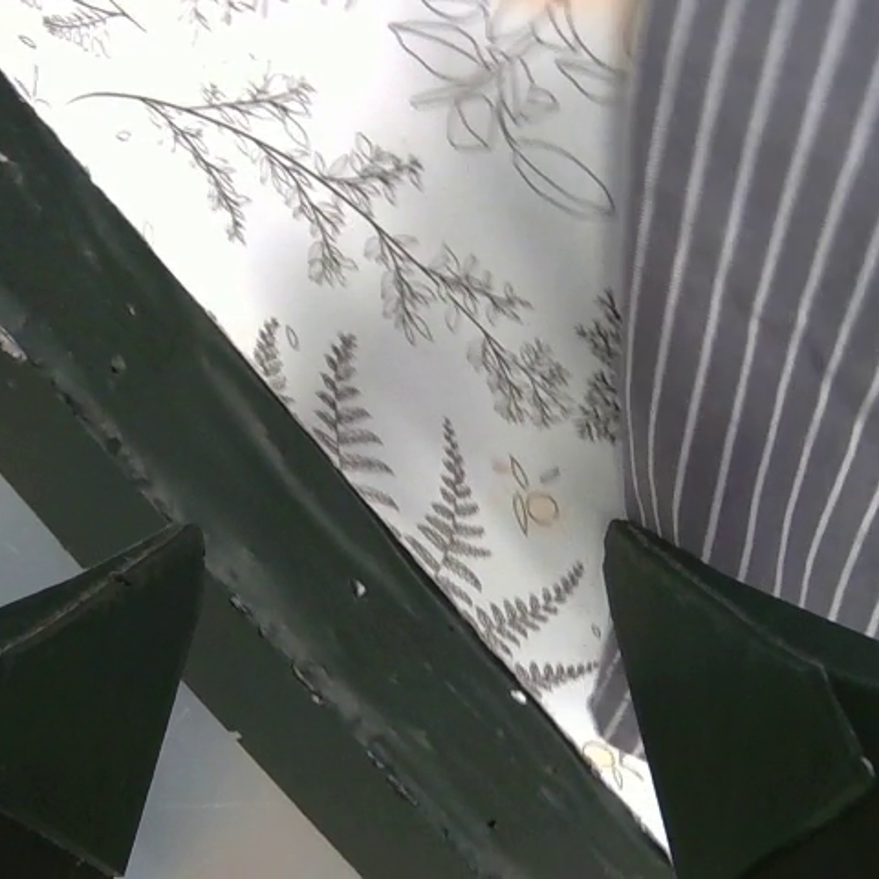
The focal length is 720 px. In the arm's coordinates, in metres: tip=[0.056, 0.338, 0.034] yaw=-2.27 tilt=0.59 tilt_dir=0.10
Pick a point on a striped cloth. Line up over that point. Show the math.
Striped cloth: pixel (810, 379)
Spot straight below the gripper: (445, 492)
Gap right in the picture ≈ 0.067 m
Gap up in the picture ≈ 0.040 m
Picture right, in the arm's axes = (cos(yaw), sin(yaw)) = (cos(-2.27), sin(-2.27)) = (-0.644, -0.765)
Picture up, in the arm's axes = (-sin(yaw), cos(yaw)) = (0.765, -0.644)
Move = gap right * picture right + gap up * picture up = 0.067 * (-0.644, -0.765) + 0.040 * (0.765, -0.644) = (-0.013, -0.077) m
New position = tip + move = (0.056, 0.338) + (-0.013, -0.077) = (0.043, 0.261) m
Length of the move = sqrt((-0.013)^2 + (-0.077)^2) = 0.078 m
Lined up before the move (within 0.02 m)? 0.078 >= 0.02, so no
